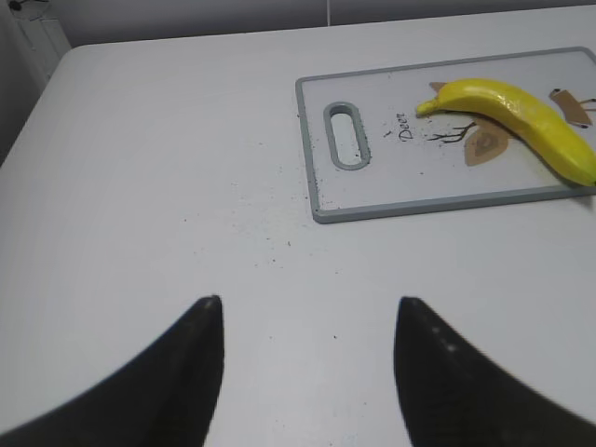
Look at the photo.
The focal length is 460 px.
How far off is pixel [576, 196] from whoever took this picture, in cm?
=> 43 centimeters.
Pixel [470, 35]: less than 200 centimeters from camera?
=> yes
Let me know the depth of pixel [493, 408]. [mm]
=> It's 72 millimeters away.
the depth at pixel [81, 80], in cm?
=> Depth: 61 centimeters.
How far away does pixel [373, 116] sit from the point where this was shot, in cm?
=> That's 51 centimeters.
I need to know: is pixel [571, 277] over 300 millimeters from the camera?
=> yes
